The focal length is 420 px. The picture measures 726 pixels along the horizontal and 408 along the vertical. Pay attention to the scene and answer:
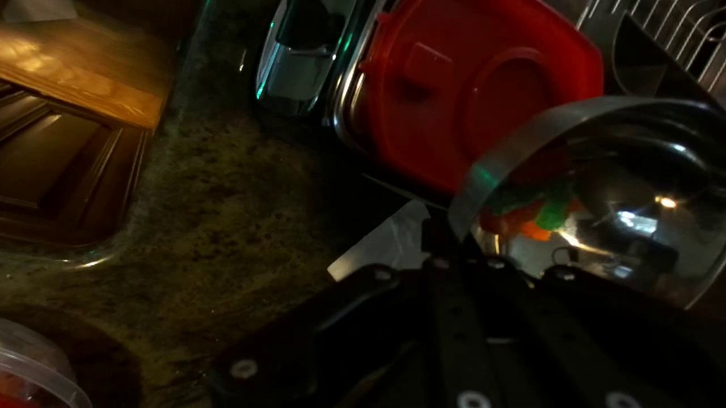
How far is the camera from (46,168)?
0.623m

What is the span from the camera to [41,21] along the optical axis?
1072 mm

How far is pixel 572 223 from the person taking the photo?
19.1 centimetres

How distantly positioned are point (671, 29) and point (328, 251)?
53.9 centimetres

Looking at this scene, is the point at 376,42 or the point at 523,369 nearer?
the point at 523,369

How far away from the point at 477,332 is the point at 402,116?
191 millimetres

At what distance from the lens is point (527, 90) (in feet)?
1.002

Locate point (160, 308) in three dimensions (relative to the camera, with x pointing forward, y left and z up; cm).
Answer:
(44.7, 22.0, -11.1)

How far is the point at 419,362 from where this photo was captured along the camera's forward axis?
0.292 feet

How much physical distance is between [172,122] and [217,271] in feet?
0.543

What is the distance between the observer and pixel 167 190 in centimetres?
40.9

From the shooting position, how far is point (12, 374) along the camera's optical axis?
328 mm

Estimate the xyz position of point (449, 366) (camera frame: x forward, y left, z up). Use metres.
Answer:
(0.077, -0.015, -0.030)

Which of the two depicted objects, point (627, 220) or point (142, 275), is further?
point (142, 275)

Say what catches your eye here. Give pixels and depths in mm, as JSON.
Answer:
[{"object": "bowl", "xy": [640, 227], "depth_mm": 189}, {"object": "metal rack", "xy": [686, 33], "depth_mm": 576}]

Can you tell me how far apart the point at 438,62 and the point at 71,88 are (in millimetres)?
1253

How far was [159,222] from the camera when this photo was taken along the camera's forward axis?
416 millimetres

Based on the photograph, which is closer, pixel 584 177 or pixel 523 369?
pixel 523 369
